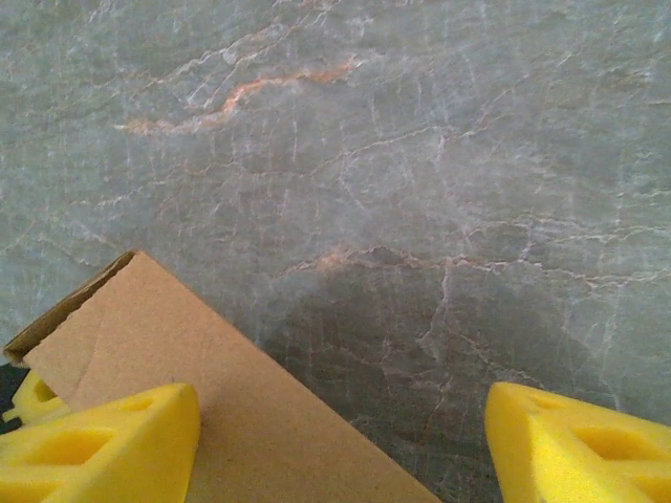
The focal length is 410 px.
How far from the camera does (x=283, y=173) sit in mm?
230

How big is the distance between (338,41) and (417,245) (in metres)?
0.116

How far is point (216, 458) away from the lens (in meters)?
0.088

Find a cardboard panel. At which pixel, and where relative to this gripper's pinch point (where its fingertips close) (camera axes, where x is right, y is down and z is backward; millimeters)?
[242, 410], offset (-22, 1, 1)

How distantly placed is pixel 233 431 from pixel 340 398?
0.137 meters

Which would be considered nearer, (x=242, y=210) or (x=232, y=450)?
(x=232, y=450)

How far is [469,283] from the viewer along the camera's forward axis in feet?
0.630

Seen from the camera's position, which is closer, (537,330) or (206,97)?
(537,330)

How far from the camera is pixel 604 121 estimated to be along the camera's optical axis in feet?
0.556

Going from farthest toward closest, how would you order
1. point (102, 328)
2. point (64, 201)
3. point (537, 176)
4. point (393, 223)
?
point (64, 201) > point (393, 223) > point (537, 176) > point (102, 328)

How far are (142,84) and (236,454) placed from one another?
26.2 cm

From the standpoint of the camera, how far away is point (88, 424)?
72 millimetres

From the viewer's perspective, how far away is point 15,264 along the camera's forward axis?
12.97 inches

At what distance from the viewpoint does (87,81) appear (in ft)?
0.958

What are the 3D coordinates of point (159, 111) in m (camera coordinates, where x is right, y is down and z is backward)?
(-0.117, -0.089, -0.265)

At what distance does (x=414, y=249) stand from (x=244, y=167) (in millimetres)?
111

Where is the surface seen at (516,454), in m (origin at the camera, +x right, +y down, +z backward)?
(0.035, 0.040, -0.079)

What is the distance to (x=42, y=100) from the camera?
0.312m
